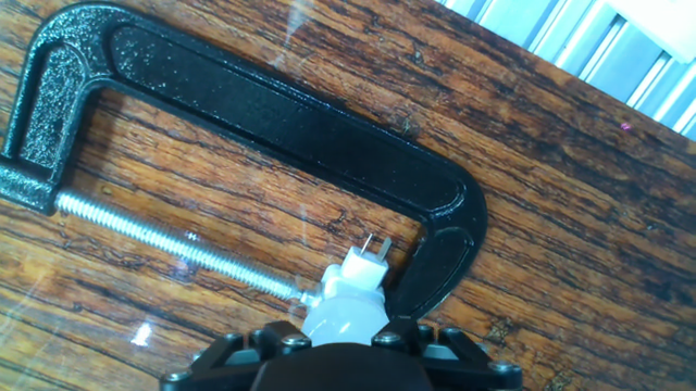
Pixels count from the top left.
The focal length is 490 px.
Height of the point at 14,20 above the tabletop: 0.0 cm
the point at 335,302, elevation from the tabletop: 4.4 cm
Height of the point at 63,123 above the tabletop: 1.7 cm
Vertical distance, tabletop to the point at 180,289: 0.0 cm
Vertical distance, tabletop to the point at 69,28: 1.5 cm
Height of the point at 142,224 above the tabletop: 1.8 cm
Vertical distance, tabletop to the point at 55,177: 2.5 cm
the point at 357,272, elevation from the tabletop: 1.8 cm
